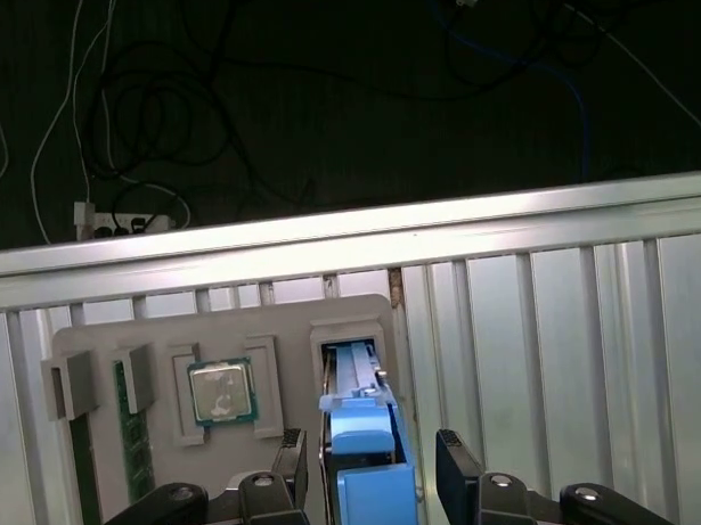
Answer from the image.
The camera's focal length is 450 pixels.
The disk @ (364,450) and point (243,199): which is further from the camera? Answer in a sentence.
=> The farther one is point (243,199).
Point (42,212) and point (222,366): which is further from the camera? Answer in a sentence.
=> The farther one is point (42,212).
Point (463,355) and point (285,146): which is further from the camera? Answer in a sentence.
=> The farther one is point (285,146).
Point (154,66) is how far from the camera? Answer in a sentence.
=> Point (154,66) sits about 110.5 cm away.
Checking: how far is point (640,123) from my camera right now? Answer in a sentence.
=> I'd say 111.4 cm.
